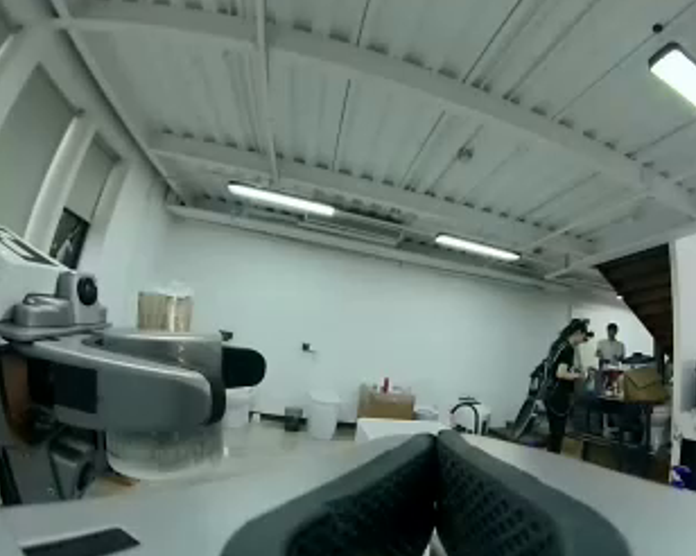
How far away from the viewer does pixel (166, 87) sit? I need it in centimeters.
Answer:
approximately 290.7 cm
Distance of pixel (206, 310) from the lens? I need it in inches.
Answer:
approximately 199.4 in
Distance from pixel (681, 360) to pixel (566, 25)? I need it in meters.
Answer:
approximately 3.655 m
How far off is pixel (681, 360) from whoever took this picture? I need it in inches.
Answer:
approximately 101.7 in
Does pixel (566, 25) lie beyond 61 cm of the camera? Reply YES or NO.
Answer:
YES
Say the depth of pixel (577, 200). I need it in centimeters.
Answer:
approximately 316.5 cm
